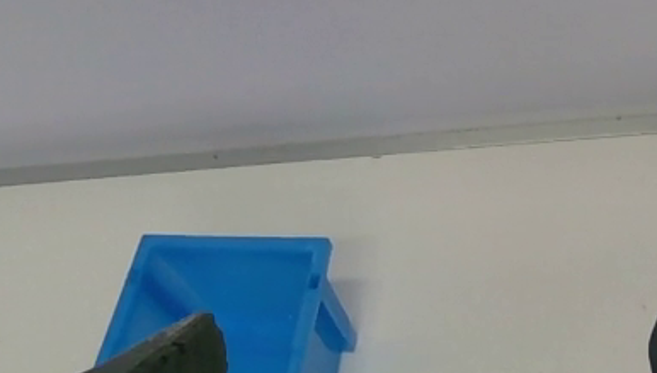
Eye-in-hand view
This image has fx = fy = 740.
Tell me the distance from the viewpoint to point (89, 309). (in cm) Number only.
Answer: 70.6
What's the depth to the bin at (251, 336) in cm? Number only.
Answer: 63.9
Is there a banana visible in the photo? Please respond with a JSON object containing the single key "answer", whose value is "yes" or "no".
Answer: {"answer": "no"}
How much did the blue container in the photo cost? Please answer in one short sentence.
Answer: The price of the blue container cannot be determined from the photo.
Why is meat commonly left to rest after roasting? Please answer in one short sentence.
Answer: Resting helps the meat retain its juices when it is carved.
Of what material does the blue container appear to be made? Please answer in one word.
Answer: Plastic
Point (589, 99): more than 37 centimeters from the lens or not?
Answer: Yes
